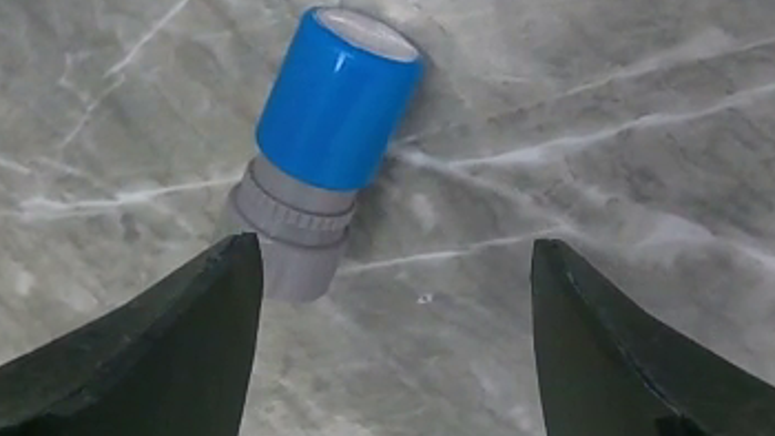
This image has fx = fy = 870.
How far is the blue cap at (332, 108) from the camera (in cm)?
18.2
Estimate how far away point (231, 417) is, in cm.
12.8
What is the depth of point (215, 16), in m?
0.201
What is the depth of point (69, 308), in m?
0.240
